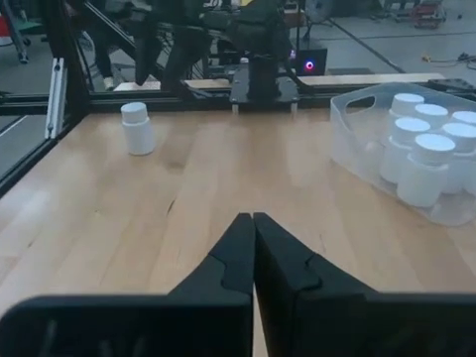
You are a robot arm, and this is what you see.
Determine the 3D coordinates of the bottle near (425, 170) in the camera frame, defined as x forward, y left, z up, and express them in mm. 331, -209, 8
